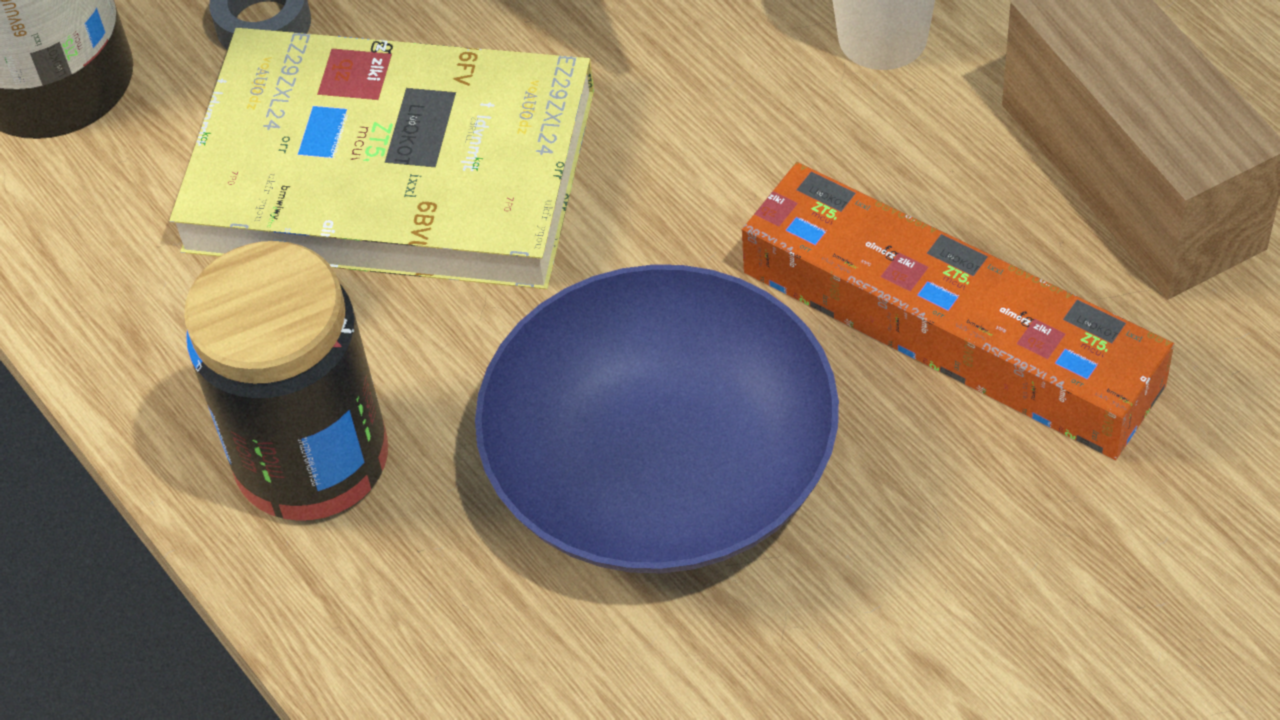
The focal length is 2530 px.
Depth-wise, which is further back, the book at (389, 155) or the jar at (286, 379)? Answer in JSON. -> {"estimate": "book"}
If I'm looking through this camera, how far away is the point at (743, 252) in centimeters? Answer in JSON. -> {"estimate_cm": 122.7}
distance camera the point at (682, 288)
In centimeters, please. Answer in JSON. -> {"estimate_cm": 119.9}
Estimate how far from the lens the bowl at (657, 418) is. In centimeters, please. Answer in JSON. -> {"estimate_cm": 119.1}
How far does the book at (389, 155) sit from the bowl at (657, 418) in centimeters? Answer in JSON. -> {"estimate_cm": 20.0}
So which is further, the point at (188, 171) or the point at (43, 587)? Answer in JSON. -> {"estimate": "point at (43, 587)"}
What's the range from the camera to the box at (957, 309) in centimeters? Answer in JSON. -> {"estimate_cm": 117.6}
depth from camera for the point at (695, 275)
In centimeters, please. Answer in JSON. -> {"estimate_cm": 119.2}
